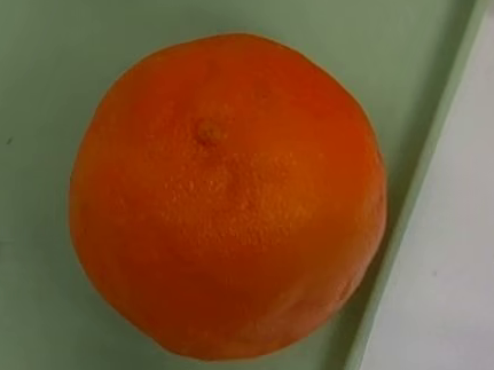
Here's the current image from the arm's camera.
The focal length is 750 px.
Would you mind estimating how wide the orange fruit is (centimetres)? 7.0
Checking: how far is the orange fruit from my camera right now (centimetres)? 14.5
